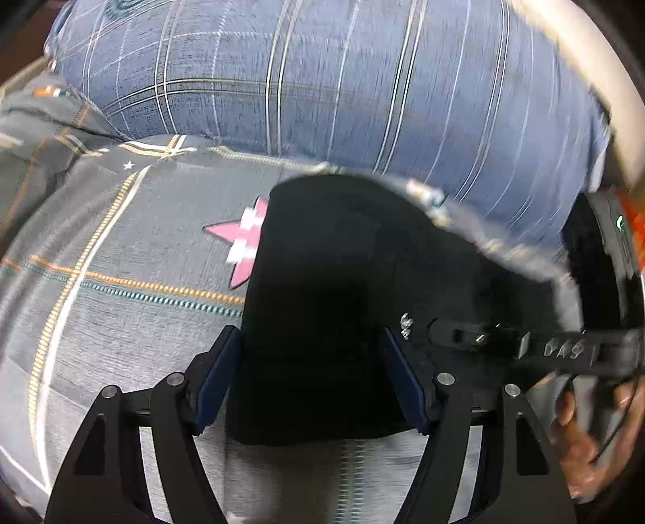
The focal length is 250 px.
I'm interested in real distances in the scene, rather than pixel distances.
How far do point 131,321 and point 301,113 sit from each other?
287 mm

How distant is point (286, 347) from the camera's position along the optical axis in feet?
0.363

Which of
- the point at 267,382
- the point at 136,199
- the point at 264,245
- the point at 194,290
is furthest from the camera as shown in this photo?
the point at 136,199

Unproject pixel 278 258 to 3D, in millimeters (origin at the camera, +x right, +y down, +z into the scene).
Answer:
(-17, -3, 129)

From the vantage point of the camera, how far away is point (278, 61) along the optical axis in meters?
0.220

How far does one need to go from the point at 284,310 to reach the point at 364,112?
0.272m

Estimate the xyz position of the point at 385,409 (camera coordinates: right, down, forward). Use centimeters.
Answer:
(3.7, 7.2, 10.4)

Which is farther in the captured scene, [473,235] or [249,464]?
[473,235]

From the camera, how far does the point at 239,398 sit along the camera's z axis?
0.331 ft

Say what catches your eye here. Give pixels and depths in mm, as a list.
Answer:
- black pants [343,282]: 128 mm
- grey patterned bedsheet [120,262]: 158 mm
- pink star [241,241]: 196 mm
- blue plaid pillow [343,81]: 239 mm

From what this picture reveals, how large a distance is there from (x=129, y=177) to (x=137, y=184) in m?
0.023

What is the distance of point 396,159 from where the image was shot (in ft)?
1.029

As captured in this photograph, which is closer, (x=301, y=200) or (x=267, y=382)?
(x=267, y=382)

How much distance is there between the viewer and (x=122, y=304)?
0.141m

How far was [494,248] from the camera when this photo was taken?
0.962 ft

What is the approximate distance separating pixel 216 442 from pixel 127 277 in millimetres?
135

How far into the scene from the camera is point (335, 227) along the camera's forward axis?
0.465 ft

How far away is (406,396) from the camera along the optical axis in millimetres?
74
